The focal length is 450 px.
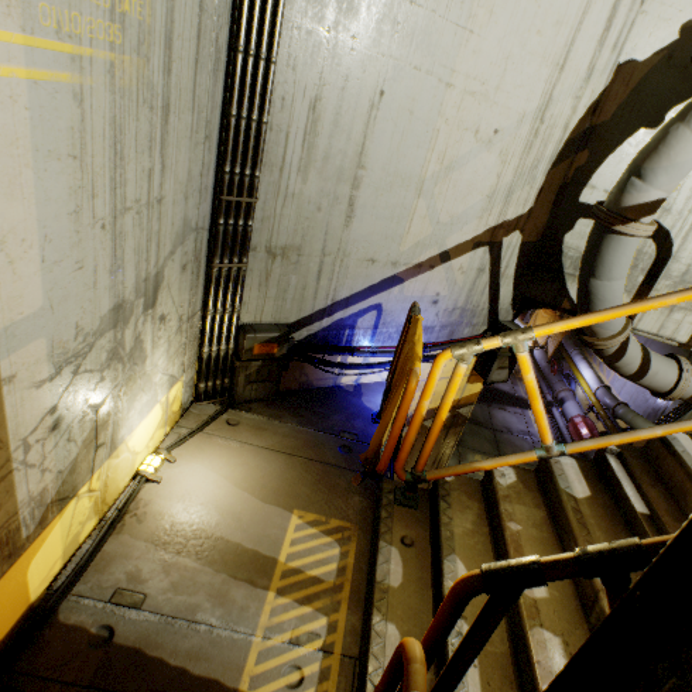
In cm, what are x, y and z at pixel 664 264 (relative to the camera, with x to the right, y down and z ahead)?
(415, -106, 551)

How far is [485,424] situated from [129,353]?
15.0 metres

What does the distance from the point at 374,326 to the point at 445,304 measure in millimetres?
995

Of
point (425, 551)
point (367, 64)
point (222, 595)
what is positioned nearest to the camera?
point (222, 595)

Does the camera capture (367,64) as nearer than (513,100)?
Yes

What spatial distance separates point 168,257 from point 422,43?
2.69 metres

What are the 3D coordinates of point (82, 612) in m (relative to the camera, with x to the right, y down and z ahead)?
(-1.50, 1.53, 2.76)

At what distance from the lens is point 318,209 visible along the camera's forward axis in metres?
4.09

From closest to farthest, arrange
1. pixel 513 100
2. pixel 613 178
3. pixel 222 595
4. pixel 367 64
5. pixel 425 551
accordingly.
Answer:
1. pixel 222 595
2. pixel 425 551
3. pixel 367 64
4. pixel 513 100
5. pixel 613 178

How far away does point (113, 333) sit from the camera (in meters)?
2.76

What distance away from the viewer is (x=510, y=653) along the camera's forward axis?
8.26 feet

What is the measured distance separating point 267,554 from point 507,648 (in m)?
1.69

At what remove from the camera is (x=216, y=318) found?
4131mm

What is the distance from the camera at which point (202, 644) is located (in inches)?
107

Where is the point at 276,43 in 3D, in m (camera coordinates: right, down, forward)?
(-0.47, -2.12, 3.21)

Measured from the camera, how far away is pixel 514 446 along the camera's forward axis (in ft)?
50.5

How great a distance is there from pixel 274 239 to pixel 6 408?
247 cm

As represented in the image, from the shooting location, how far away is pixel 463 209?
189 inches

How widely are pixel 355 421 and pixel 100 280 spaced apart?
296 centimetres

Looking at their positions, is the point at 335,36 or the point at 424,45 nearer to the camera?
the point at 335,36

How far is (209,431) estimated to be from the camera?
4246 millimetres

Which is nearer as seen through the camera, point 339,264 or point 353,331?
point 339,264

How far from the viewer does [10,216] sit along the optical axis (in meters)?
1.80
